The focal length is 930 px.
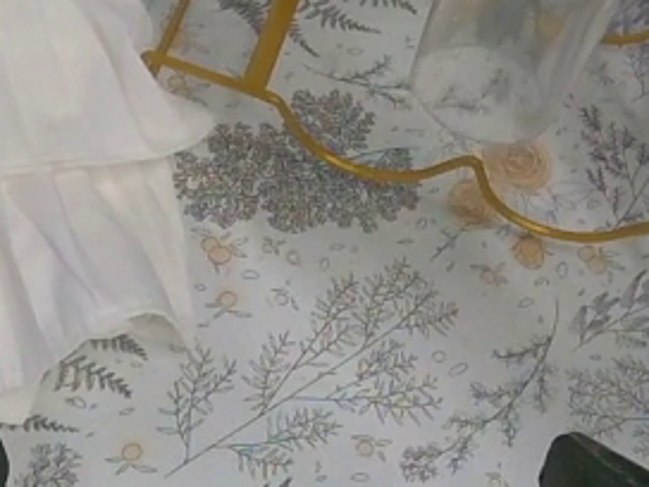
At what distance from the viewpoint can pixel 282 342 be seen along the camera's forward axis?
443 mm

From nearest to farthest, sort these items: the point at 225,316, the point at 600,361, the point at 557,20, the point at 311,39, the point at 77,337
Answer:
the point at 557,20 → the point at 77,337 → the point at 225,316 → the point at 600,361 → the point at 311,39

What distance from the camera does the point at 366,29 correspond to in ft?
1.79

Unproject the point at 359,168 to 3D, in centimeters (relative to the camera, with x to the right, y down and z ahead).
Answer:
(1.8, -3.9, 49.5)

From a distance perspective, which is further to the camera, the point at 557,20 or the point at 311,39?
the point at 311,39

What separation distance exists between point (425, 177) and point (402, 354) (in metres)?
0.10

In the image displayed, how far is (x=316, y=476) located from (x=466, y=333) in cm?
10.9

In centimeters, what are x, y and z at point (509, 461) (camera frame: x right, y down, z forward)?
(8.8, 10.4, 43.9)

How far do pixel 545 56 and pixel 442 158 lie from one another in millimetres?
215

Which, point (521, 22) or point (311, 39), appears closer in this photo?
point (521, 22)

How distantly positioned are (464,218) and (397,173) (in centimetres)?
4.3

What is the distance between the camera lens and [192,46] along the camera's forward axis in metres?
0.51

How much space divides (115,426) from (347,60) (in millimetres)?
246

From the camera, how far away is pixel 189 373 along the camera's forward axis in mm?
426

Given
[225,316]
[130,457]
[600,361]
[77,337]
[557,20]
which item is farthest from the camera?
[600,361]

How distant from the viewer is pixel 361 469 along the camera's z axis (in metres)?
0.42

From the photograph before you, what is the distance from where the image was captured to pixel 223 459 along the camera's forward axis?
40.9cm

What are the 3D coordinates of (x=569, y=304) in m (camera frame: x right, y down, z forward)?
(0.127, 0.032, 0.488)

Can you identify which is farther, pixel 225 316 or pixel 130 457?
pixel 225 316

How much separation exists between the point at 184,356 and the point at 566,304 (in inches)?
7.92

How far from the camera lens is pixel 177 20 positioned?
51.8cm

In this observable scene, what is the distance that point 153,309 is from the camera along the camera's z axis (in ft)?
1.22

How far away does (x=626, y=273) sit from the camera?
0.51 meters
